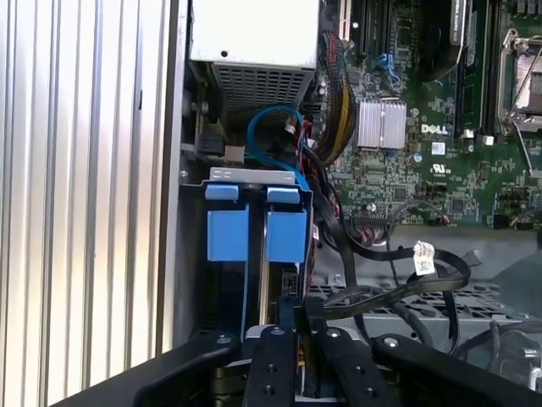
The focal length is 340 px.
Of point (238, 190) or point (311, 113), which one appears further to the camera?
point (311, 113)

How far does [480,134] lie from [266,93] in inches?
8.63

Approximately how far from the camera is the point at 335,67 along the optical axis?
0.231 m

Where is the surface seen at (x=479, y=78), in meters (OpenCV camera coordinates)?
(0.182, -0.113, 0.290)

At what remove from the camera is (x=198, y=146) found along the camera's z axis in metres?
0.185

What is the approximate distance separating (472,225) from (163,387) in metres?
0.325

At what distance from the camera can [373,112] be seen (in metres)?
0.305

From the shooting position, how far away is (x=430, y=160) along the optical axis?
317mm

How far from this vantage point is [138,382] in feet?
0.279

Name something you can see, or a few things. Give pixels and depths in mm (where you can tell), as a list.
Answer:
- blue wire (271, 127)
- disk (287, 233): 175 mm

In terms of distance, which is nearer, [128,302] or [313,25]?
[313,25]

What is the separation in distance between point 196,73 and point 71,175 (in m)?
0.212

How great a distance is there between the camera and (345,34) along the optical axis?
0.295 m

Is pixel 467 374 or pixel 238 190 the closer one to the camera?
pixel 467 374

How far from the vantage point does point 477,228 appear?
0.323 m

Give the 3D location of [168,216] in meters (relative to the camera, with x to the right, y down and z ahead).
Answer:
(-0.050, 0.004, 0.161)

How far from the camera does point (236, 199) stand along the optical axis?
172 mm

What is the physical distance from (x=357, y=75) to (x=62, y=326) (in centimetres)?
37.1
